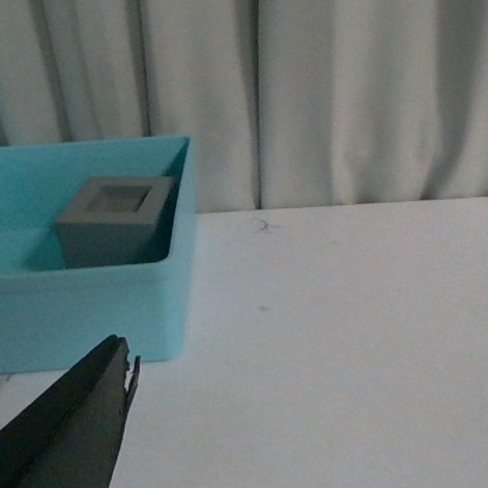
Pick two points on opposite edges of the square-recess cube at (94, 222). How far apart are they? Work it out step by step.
Real size ≈ 9.2 cm
Edges: (56, 222), (161, 222)
Size in the image = 161 − 56 = 105 px
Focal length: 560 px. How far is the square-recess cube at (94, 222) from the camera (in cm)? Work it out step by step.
Distance from the camera = focal length × real size / size in the image = 560 × 9.2 / 105 = 49.1 cm
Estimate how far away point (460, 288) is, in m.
0.53
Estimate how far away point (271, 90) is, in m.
0.57
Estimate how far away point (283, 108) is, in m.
0.58
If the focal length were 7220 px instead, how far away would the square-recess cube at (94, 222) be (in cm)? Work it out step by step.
Distance from the camera = focal length × real size / size in the image = 7220 × 9.2 / 105 = 632.6 cm
